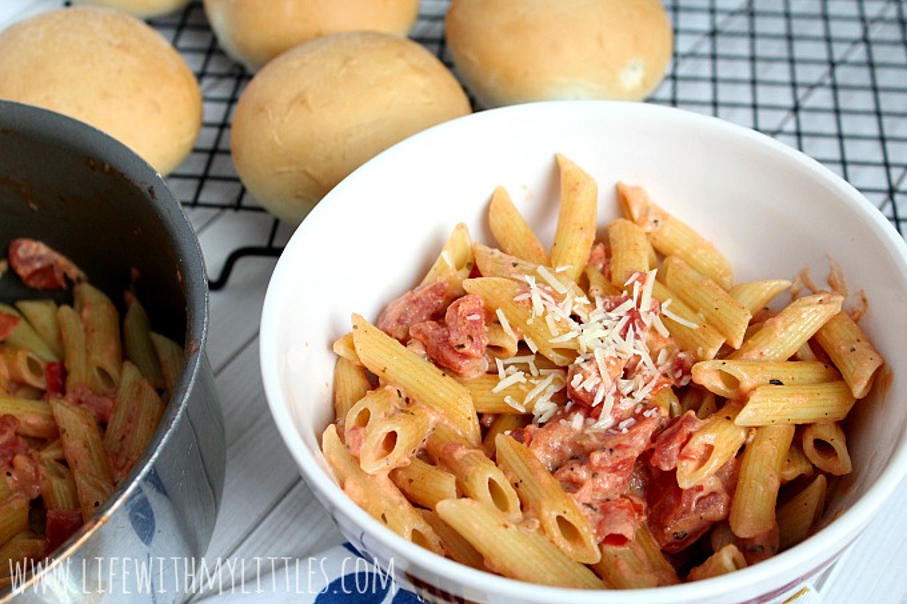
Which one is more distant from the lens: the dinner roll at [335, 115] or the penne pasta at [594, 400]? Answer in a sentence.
Of the dinner roll at [335, 115] and the penne pasta at [594, 400], the camera is farther from the dinner roll.
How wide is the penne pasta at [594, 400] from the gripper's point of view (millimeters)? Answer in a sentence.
The span of the penne pasta at [594, 400] from edge to edge is 149 millimeters.
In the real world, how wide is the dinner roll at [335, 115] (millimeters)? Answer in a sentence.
The dinner roll at [335, 115] is approximately 77 millimeters in width.
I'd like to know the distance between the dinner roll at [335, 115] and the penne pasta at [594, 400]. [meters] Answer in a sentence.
From the dinner roll at [335, 115] to the penne pasta at [594, 400] it is 0.149 meters.
